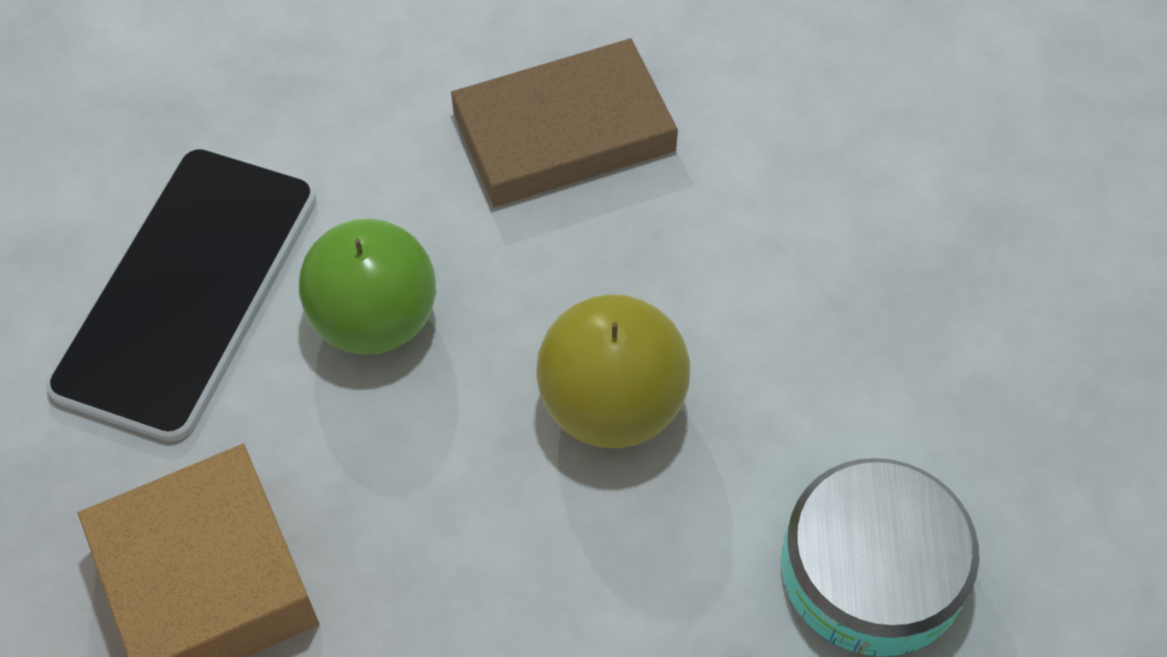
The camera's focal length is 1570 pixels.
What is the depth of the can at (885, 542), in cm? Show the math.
True size ≈ 8.8 cm
Edge pixels: (839, 646), (918, 468)
Size in pixels = √((918 − 839)² + (646 − 468)²) = 195 px
Distance = focal length × true size / size in pixels = 1570 × 8.8 / 195 = 70.9 cm
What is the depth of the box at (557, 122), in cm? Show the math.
True size ≈ 10.6 cm
Edge pixels: (469, 150), (658, 91)
Size in pixels = √((658 − 469)² + (150 − 91)²) = 198 px
Distance = focal length × true size / size in pixels = 1570 × 10.6 / 198 = 84.1 cm
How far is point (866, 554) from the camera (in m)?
0.693
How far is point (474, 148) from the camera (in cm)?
82.4
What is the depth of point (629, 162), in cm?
83.8
